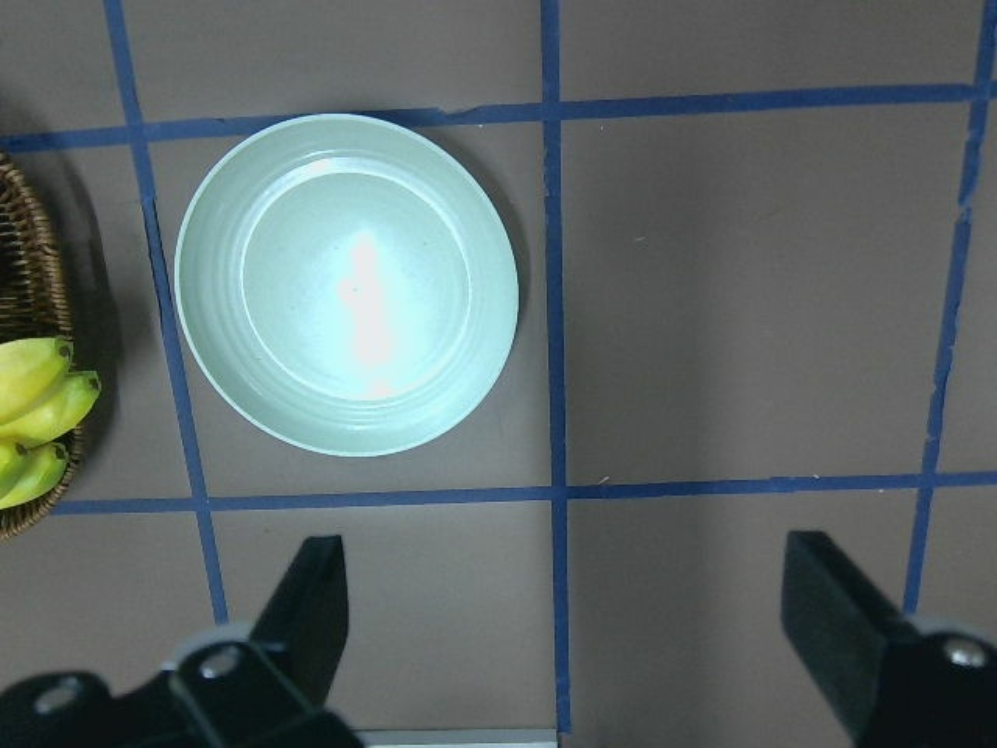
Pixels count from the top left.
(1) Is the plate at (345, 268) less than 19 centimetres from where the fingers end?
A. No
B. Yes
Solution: A.
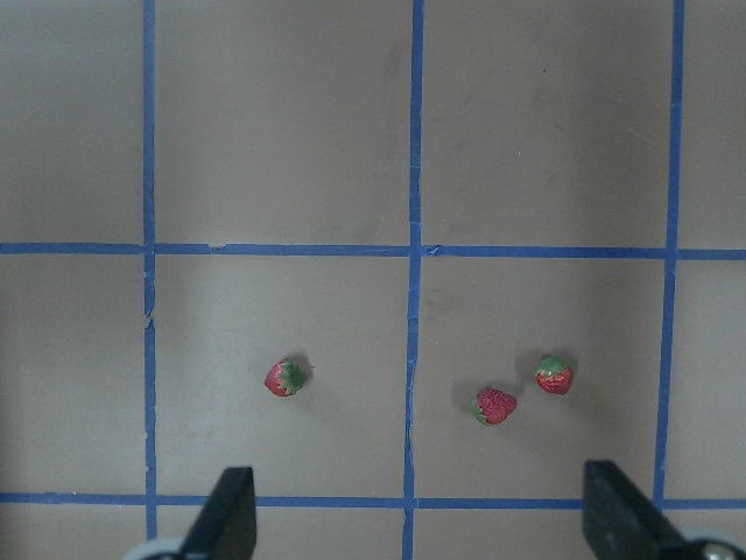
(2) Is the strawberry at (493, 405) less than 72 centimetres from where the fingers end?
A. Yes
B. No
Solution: A.
